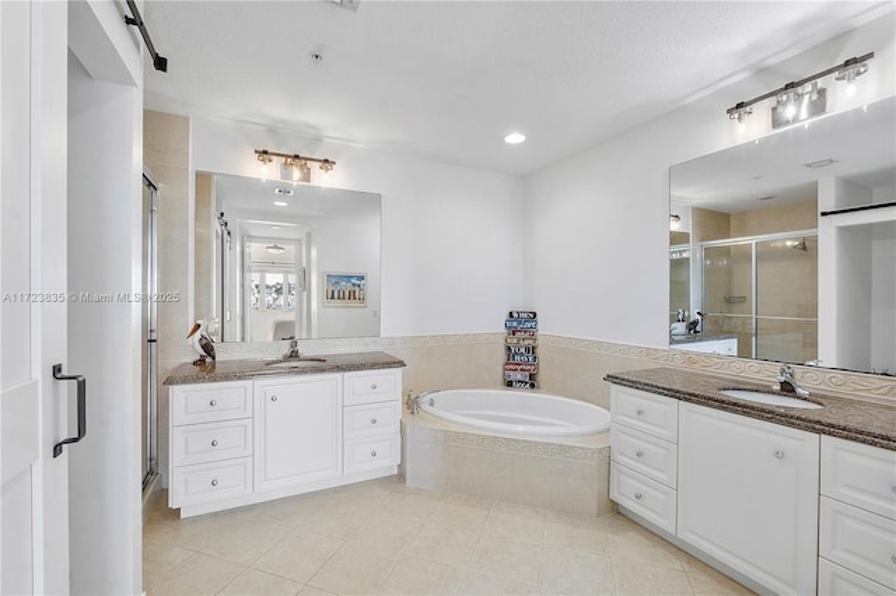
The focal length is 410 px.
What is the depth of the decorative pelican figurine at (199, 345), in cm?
271.3
